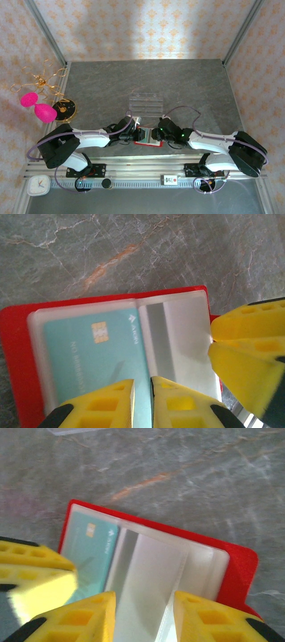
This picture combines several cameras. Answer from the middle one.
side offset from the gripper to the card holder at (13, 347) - 5.9 cm left.
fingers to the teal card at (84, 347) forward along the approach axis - 0.6 cm.
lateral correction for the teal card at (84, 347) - Left.
